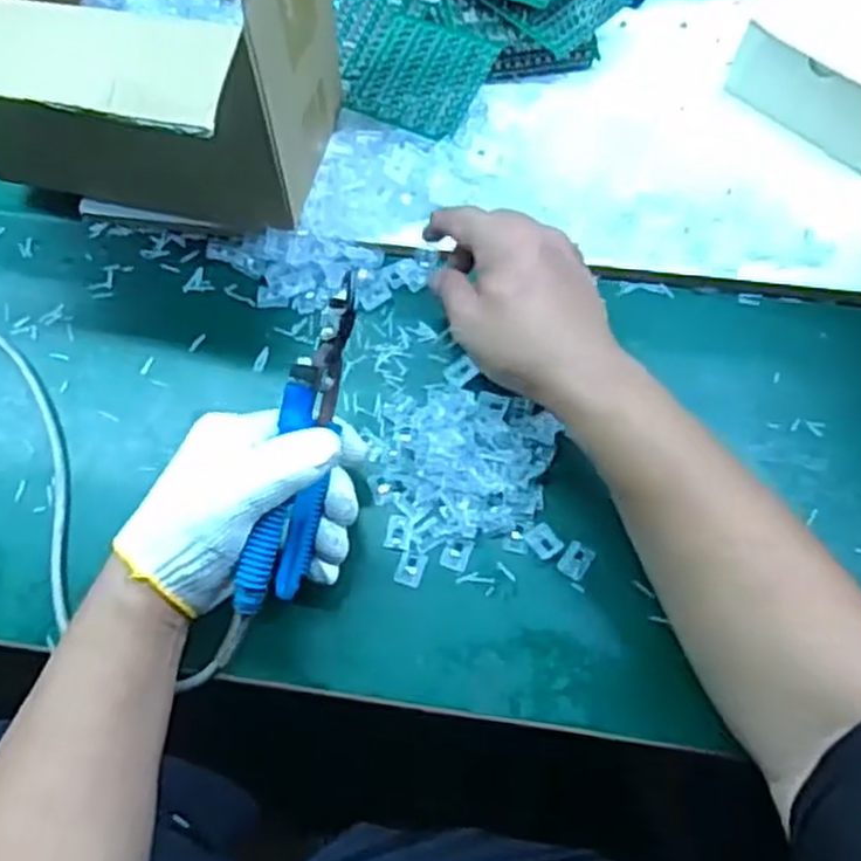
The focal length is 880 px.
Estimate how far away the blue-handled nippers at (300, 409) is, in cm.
48.6
